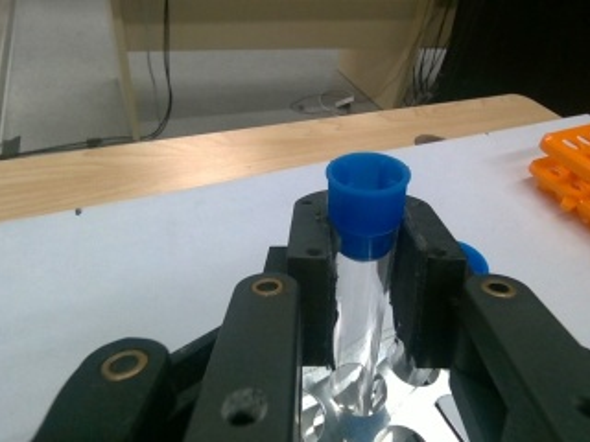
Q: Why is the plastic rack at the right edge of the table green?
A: It isn't green; it's orange.
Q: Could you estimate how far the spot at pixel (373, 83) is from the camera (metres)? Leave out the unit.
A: 1.958
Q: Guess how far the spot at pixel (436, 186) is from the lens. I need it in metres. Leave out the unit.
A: 0.342
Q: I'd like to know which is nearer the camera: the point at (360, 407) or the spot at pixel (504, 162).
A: point at (360, 407)
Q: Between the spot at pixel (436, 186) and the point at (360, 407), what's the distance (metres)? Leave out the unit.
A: 0.278
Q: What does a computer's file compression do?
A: It makes files take up less storage space by encoding their data more efficiently.
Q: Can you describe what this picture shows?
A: A black robotic gripper holds a clear tube with a blue cap above a holder with round holes, on a white-covered table with an orange plastic item at the right.
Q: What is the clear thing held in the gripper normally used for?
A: Holding small liquid samples
